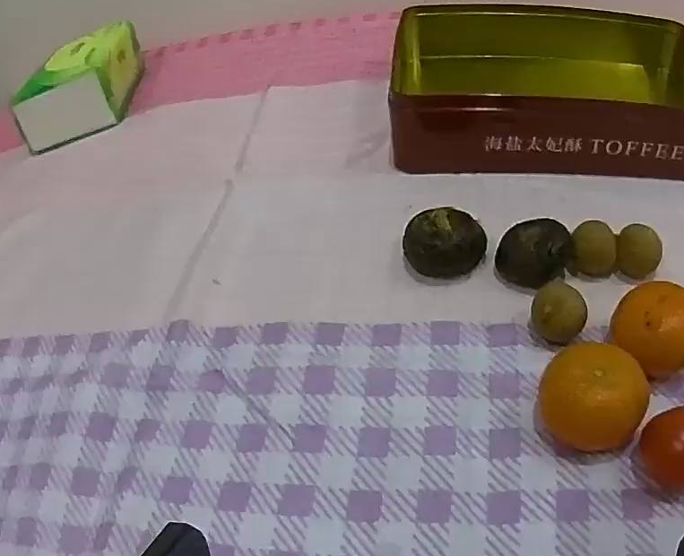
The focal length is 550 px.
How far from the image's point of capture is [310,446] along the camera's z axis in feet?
0.70

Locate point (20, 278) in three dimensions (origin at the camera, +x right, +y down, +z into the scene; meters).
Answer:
(-0.221, -0.008, 0.335)

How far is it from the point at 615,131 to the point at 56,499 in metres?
0.34

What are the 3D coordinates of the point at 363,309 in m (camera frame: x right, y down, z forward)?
(0.010, 0.015, 0.259)

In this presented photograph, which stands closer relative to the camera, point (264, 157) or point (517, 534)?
point (517, 534)

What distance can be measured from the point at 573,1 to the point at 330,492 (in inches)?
20.95

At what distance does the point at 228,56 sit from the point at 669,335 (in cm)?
48.3

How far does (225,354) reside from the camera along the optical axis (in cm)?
25.3

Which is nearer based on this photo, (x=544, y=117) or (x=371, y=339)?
(x=371, y=339)

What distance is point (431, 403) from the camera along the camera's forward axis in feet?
0.71

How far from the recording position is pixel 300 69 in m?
0.47

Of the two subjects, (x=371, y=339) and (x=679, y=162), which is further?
(x=679, y=162)

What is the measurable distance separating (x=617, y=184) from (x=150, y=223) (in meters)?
0.29

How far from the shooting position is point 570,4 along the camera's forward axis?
49.7cm

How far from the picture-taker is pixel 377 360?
237mm

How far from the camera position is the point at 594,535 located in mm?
166

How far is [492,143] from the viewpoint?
0.30 m

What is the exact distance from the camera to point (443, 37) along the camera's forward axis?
0.43 m

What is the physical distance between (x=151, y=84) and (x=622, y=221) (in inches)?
18.01

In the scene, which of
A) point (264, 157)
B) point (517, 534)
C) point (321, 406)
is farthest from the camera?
point (264, 157)

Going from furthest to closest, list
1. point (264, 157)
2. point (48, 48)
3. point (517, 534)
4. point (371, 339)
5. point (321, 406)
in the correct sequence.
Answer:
1. point (48, 48)
2. point (264, 157)
3. point (371, 339)
4. point (321, 406)
5. point (517, 534)

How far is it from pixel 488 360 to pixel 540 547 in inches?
3.31

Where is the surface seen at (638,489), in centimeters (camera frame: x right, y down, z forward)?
(10.9, 7.7, 17.5)
